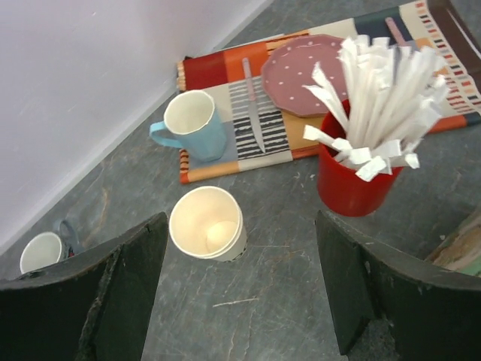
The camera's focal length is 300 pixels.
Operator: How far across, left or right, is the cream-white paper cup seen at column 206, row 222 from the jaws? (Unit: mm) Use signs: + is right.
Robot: -54
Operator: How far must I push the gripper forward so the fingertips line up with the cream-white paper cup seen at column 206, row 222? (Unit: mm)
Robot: 150
